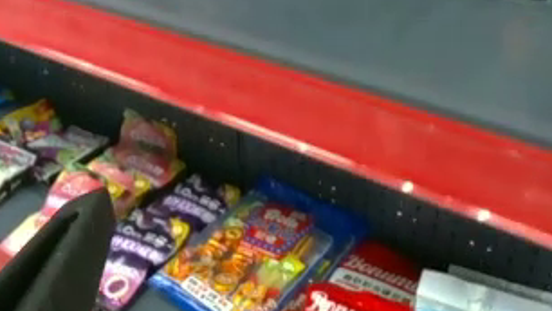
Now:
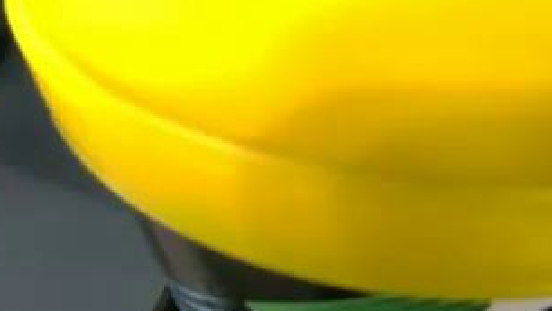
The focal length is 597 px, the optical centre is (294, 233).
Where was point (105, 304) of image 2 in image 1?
out of view
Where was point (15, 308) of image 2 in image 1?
out of view
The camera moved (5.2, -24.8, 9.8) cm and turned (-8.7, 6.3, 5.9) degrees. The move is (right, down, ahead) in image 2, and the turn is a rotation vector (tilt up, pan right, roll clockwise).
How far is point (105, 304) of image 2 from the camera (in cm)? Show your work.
In image 1: out of view, so can't triangulate
Depth by eye ≈ 27.1 cm
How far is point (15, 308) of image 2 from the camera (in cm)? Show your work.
In image 1: out of view, so can't triangulate
Depth by eye ≈ 26.9 cm
